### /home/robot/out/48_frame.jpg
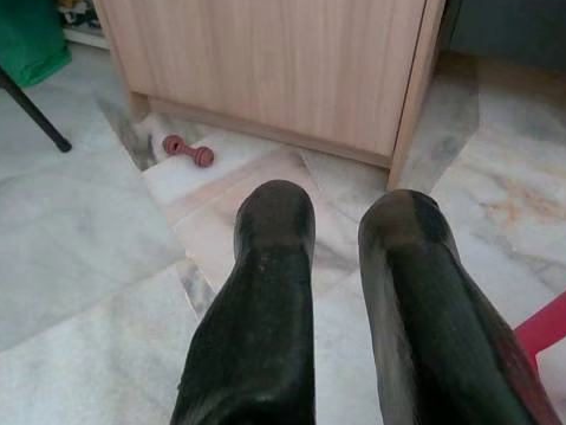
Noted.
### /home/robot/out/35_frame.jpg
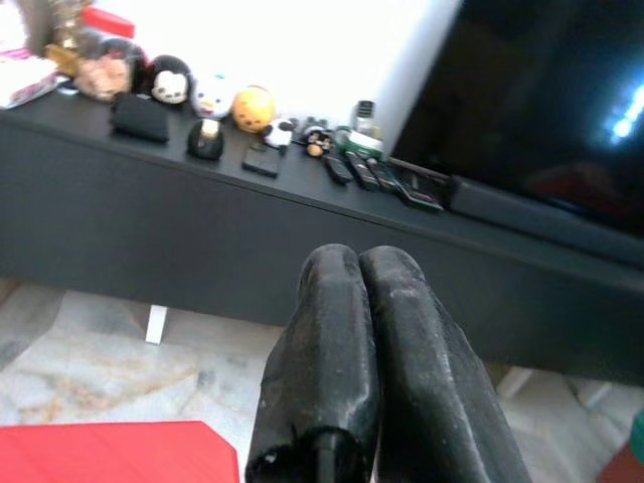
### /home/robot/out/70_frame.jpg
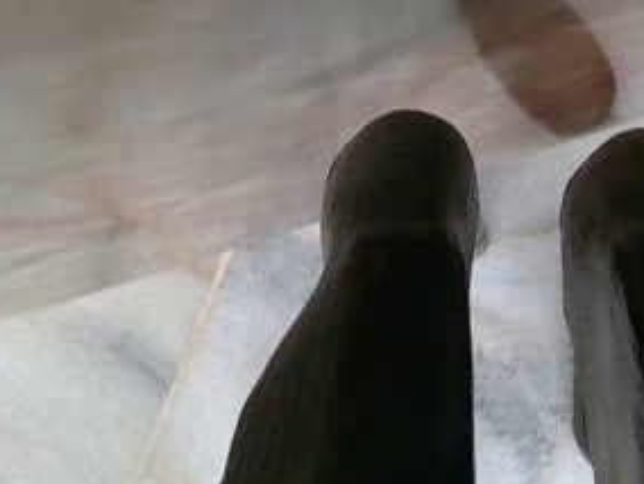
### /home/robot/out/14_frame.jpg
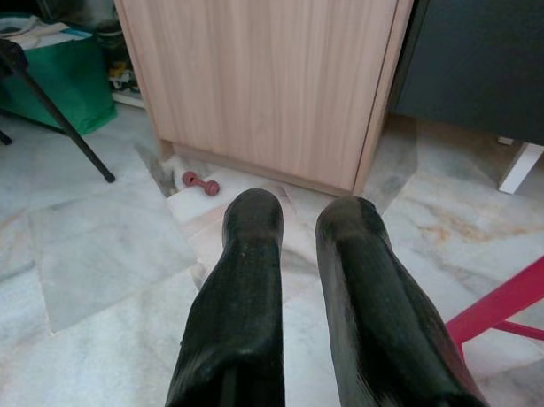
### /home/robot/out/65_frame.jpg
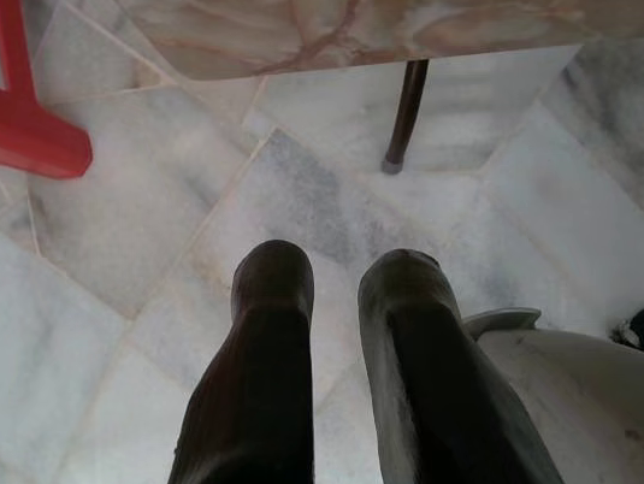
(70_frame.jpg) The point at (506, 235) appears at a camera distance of 25.0 inches.
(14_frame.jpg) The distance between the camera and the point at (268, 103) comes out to 29.7 inches.
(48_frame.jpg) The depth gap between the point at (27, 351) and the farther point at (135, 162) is 9.2 inches.
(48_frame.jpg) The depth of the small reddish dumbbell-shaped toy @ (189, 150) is 36.8 inches.
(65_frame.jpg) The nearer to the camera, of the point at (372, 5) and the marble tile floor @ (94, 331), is the point at (372, 5).
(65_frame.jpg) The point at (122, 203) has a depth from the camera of 25.9 inches.
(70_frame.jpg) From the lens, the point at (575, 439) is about 25.1 inches away.
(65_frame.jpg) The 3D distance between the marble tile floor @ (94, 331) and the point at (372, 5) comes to 22.7 inches.
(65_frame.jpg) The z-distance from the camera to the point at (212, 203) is 25.6 inches.
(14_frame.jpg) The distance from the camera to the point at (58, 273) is 30.8 inches.
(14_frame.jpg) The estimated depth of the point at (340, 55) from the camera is 24.6 inches.
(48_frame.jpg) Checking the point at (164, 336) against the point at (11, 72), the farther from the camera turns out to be the point at (11, 72).
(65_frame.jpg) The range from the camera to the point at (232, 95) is 25.4 inches.
